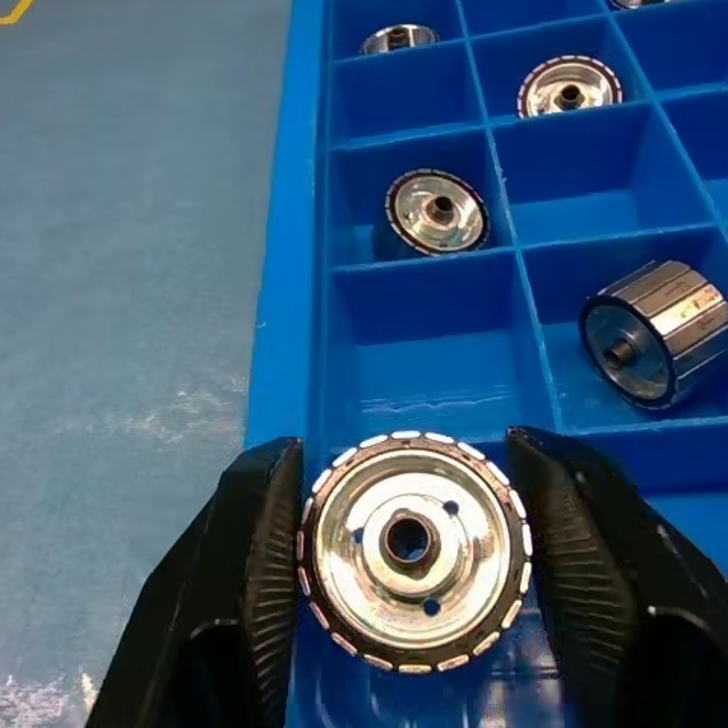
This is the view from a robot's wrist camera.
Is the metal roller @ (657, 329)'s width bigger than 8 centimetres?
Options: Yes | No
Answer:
No
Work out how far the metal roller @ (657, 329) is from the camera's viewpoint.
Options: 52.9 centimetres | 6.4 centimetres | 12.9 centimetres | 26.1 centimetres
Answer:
12.9 centimetres
